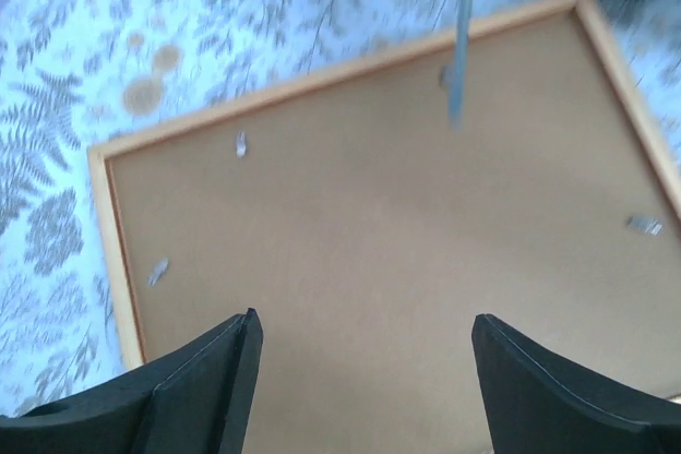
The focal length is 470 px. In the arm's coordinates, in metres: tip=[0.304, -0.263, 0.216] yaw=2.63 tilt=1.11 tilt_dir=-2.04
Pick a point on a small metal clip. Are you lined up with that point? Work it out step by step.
Small metal clip: at (638, 223)
Going straight down, the gripper lands at: (392, 349)
Gap right in the picture ≈ 0.184 m
Gap up in the picture ≈ 0.092 m
Picture right, in the arm's axes = (cos(yaw), sin(yaw)) = (cos(2.63), sin(2.63)) = (-0.872, 0.490)
Picture up, in the arm's axes = (-sin(yaw), cos(yaw)) = (-0.490, -0.872)
Move = gap right × picture right + gap up × picture up = 0.184 × (-0.872, 0.490) + 0.092 × (-0.490, -0.872) = (-0.206, 0.010) m
Target = tip + move = (0.304, -0.263) + (-0.206, 0.010) = (0.098, -0.253) m
Distance to move = √((-0.206)² + 0.010²) = 0.206 m
Lined up (within 0.02 m)? 0.206 ≥ 0.02, so no
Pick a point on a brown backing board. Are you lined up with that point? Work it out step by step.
Brown backing board: at (389, 223)
Going straight down, the gripper lands at: (392, 349)
Gap right in the picture ≈ -0.002 m
Gap up in the picture ≈ 0.095 m
Picture right, in the arm's axes = (cos(yaw), sin(yaw)) = (cos(2.63), sin(2.63)) = (-0.872, 0.490)
Picture up, in the arm's axes = (-sin(yaw), cos(yaw)) = (-0.490, -0.872)
Move = gap right × picture right + gap up × picture up = -0.002 × (-0.872, 0.490) + 0.095 × (-0.490, -0.872) = (-0.045, -0.084) m
Target = tip + move = (0.304, -0.263) + (-0.045, -0.084) = (0.259, -0.347) m
Distance to move = √((-0.045)² + (-0.084)²) = 0.095 m
Lined up (within 0.02 m)? 0.095 ≥ 0.02, so no
